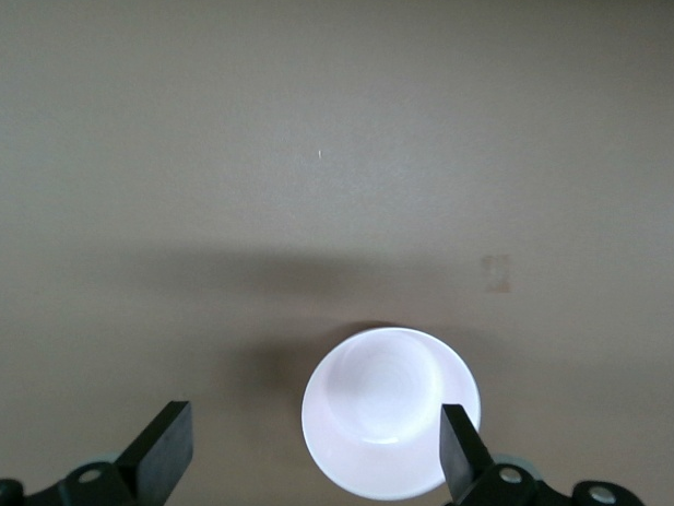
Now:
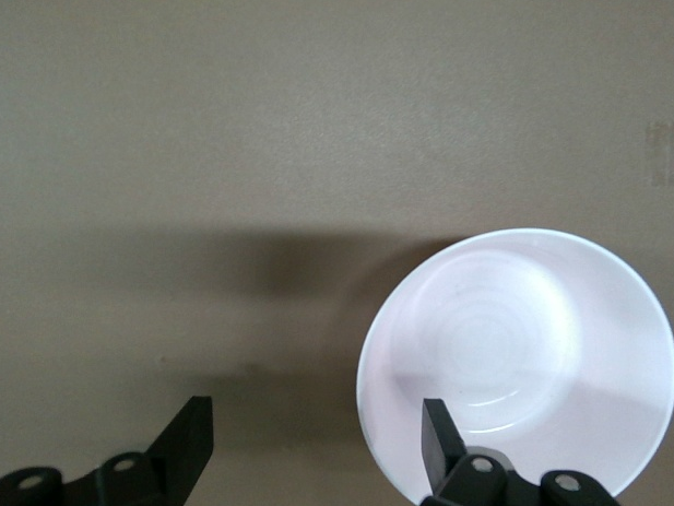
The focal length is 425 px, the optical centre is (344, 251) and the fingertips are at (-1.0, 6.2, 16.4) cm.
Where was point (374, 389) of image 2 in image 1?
[314, 403]
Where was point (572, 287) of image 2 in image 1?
[437, 358]
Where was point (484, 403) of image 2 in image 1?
[381, 424]
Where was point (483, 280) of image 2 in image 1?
[387, 348]
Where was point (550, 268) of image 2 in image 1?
[425, 345]
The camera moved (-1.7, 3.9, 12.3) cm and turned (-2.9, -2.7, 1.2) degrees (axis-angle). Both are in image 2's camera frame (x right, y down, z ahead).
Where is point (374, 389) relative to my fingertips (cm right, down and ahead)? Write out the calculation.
In image 1: (314, 403)
Lens distortion: small
With the camera's turn undone = (314, 403) rotated by (2.9, 2.7, -1.2) degrees = (337, 379)
Disparity in x = 337 − 374 = -37 px
Pixels from centre = 337 − 344 = -7 px
Depth = (focal length × move right − pixels from centre × move ahead) / disparity = (425 × (-1.7) − (-7) × 12.3) / (-37) = (-722.5 − (-86.1)) / (-37) = -636.4 / (-37) = 17.2 cm
Right of the camera = (x − centre x) × depth / focal length = (374 − 344) × 17.2 / 425 = 1.2 cm
Down from the camera = (y − centre y) × depth / focal length = (389 − 251) × 17.2 / 425 = 5.6 cm
From the fingertips = (right, down, depth) − fingertips = (1.2, 5.6, 17.2) − (-1.0, 6.2, 16.4) = (2.2, -0.6, 0.8) cm
Between the fingers? maybe
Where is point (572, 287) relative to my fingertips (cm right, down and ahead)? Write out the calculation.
In image 1: (437, 358)
Lens distortion: small
With the camera's turn undone = (437, 358) rotated by (2.9, 2.7, -1.2) degrees = (459, 334)
Disparity in x = 459 − 572 = -113 px
Pixels from centre = 459 − 344 = 115 px
Depth = (focal length × move right − pixels from centre × move ahead) / disparity = (425 × (-1.7) − 115 × 12.3) / (-113) = (-722.5 − 1414.5) / (-113) = -2137 / (-113) = 18.9 cm
Right of the camera = (x − centre x) × depth / focal length = (572 − 344) × 18.9 / 425 = 10.1 cm
Down from the camera = (y − centre y) × depth / focal length = (287 − 251) × 18.9 / 425 = 1.6 cm
From the fingertips = (right, down, depth) − fingertips = (10.1, 1.6, 18.9) − (-1.0, 6.2, 16.4) = (11.1, -4.6, 2.5) cm
Between the fingers? no
